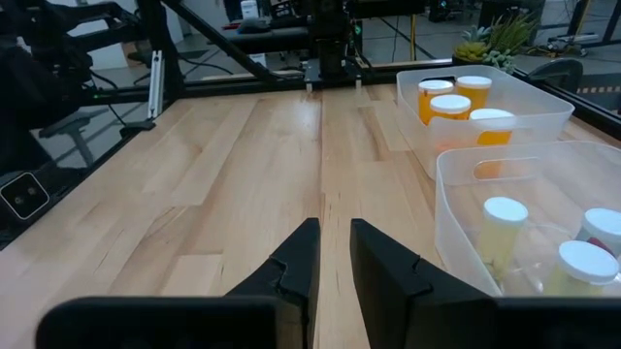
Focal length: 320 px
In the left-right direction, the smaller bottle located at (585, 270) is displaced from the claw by 13.8 cm right.
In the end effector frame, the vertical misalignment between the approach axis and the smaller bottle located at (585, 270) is 5.0 cm down.
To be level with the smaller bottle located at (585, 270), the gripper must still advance 4.3 cm.
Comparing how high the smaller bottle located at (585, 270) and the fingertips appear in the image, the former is lower.
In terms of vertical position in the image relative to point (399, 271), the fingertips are further up.
